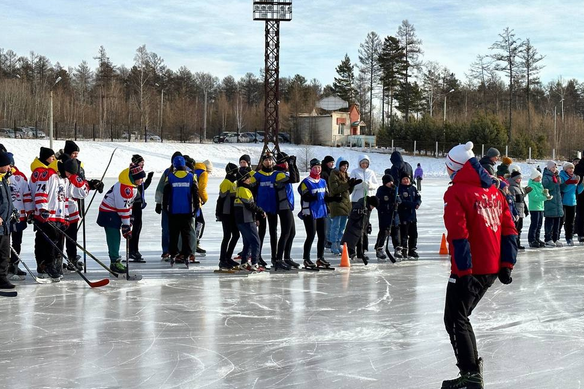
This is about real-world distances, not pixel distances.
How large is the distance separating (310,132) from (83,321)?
6206 cm

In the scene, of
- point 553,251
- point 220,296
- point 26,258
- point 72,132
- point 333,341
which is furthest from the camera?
point 72,132

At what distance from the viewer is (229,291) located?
908 centimetres

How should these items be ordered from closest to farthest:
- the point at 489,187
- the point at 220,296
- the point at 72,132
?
the point at 489,187 → the point at 220,296 → the point at 72,132

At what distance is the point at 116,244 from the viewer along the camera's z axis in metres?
10.1

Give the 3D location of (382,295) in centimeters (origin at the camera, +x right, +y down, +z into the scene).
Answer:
(113, 127, 891)

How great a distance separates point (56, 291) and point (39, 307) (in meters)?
1.02

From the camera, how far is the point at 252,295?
8.82 m

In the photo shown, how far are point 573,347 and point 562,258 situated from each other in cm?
673

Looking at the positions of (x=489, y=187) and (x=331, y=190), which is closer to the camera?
(x=489, y=187)

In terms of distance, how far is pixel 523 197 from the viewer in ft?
43.8

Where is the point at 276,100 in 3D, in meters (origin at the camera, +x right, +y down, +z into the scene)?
(-1.10, -6.46, 48.74)

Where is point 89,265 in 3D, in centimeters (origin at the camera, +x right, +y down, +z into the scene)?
(-318, 111, 1098)

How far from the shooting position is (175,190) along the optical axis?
10.6 metres

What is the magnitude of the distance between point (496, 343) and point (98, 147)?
47.8m

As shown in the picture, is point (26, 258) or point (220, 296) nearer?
point (220, 296)

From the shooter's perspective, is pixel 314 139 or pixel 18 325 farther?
pixel 314 139

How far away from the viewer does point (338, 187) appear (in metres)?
11.6

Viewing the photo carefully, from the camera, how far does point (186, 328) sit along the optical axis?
6.99m

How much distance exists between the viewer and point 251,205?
10107 millimetres

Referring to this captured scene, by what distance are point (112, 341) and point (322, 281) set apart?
4091 mm

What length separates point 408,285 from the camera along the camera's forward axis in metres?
9.67

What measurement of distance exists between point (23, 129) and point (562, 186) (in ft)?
176
